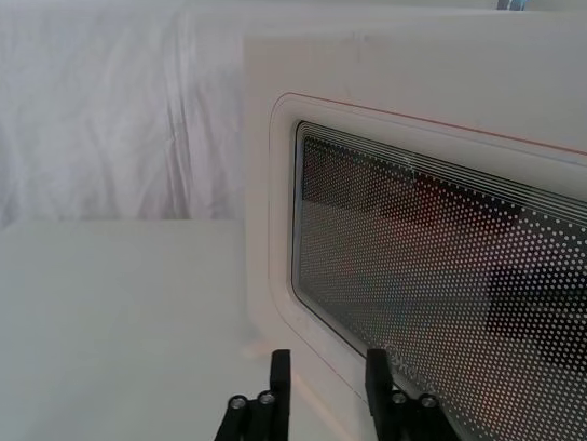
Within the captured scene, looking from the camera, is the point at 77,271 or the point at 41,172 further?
the point at 41,172

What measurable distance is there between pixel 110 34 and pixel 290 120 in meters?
0.475

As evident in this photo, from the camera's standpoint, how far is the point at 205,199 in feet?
2.324

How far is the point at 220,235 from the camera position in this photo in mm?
598

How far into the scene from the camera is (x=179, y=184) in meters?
0.696

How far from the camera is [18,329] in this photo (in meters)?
0.397

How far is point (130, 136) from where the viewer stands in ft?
2.173

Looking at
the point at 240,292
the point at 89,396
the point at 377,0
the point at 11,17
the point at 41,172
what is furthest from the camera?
the point at 377,0

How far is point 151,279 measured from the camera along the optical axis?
1.584ft

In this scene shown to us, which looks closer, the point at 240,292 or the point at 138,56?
the point at 240,292

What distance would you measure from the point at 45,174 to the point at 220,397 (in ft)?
1.732

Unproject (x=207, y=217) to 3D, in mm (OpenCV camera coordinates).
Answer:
(-143, -4, 719)

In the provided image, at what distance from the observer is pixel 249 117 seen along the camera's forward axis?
0.307 m

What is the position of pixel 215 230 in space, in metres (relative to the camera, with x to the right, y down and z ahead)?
(-0.111, 0.015, 0.611)

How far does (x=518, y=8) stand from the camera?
0.848 metres

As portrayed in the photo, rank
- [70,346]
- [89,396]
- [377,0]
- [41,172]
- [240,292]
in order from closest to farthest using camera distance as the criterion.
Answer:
[89,396]
[70,346]
[240,292]
[41,172]
[377,0]

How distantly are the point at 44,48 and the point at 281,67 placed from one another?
0.515 metres

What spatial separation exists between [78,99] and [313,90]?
1.731 ft

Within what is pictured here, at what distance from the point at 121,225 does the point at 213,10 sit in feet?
1.106

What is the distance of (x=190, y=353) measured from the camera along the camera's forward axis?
36.8 centimetres

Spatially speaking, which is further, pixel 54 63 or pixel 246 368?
pixel 54 63

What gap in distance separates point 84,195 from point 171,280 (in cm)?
30.6

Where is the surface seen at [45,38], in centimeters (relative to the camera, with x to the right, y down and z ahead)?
(-35.1, -25.8, 60.8)
